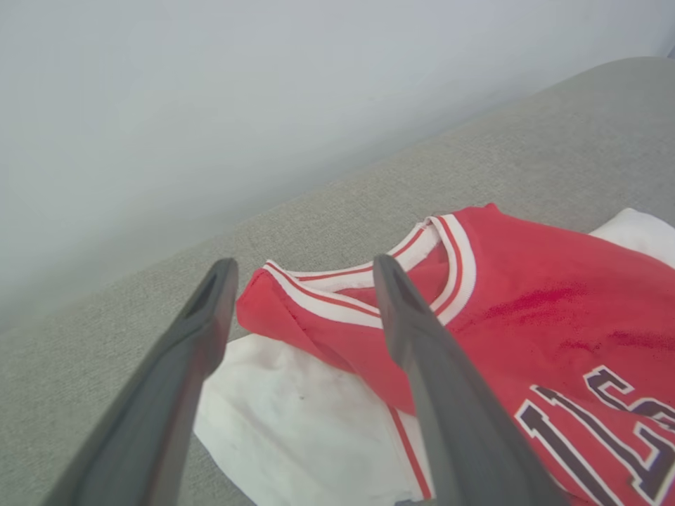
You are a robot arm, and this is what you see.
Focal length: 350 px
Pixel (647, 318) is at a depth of 8in.
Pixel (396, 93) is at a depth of 18in.
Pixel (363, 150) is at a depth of 19in.
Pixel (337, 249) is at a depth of 11in.
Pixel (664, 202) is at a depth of 11in.
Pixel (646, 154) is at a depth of 13in.
